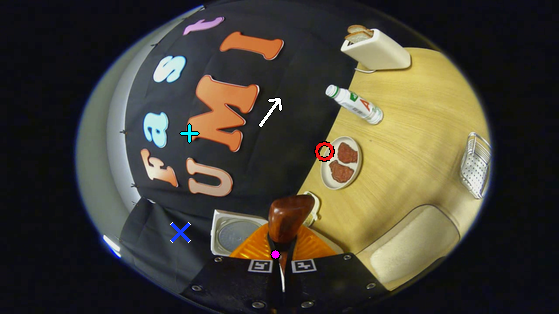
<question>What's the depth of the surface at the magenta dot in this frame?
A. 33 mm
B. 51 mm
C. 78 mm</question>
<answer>C. 78 mm</answer>
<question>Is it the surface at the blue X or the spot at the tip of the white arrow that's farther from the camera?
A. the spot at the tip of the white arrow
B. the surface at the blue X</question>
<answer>B. the surface at the blue X</answer>
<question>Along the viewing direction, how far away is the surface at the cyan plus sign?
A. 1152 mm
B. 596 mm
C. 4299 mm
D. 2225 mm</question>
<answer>B. 596 mm</answer>
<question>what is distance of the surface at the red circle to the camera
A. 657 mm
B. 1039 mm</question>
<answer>A. 657 mm</answer>
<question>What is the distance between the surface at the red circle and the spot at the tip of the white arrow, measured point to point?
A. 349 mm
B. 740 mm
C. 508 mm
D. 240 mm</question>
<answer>A. 349 mm</answer>
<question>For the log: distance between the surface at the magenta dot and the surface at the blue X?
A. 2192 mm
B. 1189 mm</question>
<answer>B. 1189 mm</answer>
